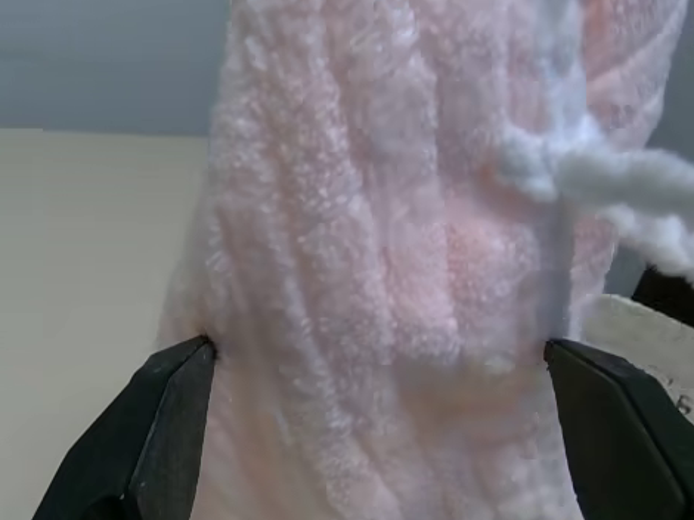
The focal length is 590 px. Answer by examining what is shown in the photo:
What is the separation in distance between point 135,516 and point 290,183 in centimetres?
6.1

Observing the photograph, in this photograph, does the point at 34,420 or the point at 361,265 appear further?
the point at 34,420

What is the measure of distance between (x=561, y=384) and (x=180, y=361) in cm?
7.3

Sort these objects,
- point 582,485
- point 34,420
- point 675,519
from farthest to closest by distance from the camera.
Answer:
1. point 34,420
2. point 582,485
3. point 675,519

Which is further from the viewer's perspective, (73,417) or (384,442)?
(73,417)

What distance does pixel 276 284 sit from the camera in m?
0.11

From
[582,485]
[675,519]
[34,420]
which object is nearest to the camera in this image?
[675,519]

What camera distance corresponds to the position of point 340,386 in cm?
12.0

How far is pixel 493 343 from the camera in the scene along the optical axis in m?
0.12

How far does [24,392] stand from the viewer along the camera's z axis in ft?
1.17

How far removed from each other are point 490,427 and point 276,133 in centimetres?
8.2

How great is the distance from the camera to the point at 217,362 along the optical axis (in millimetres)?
120

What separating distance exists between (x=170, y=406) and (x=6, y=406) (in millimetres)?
315

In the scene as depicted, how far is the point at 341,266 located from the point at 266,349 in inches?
0.92

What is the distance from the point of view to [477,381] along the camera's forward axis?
0.13 m

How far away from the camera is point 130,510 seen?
0.07 m

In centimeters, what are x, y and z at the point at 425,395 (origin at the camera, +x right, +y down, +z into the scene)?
(1.7, 2.9, 12.5)

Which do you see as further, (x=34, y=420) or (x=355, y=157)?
(x=34, y=420)

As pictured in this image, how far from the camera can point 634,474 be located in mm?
84

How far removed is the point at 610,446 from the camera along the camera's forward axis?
93 mm

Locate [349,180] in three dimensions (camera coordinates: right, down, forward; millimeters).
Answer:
(0, -14, 109)

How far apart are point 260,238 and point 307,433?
4.3 cm

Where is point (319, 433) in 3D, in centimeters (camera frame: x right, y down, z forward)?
(-0.6, 3.7, 12.2)
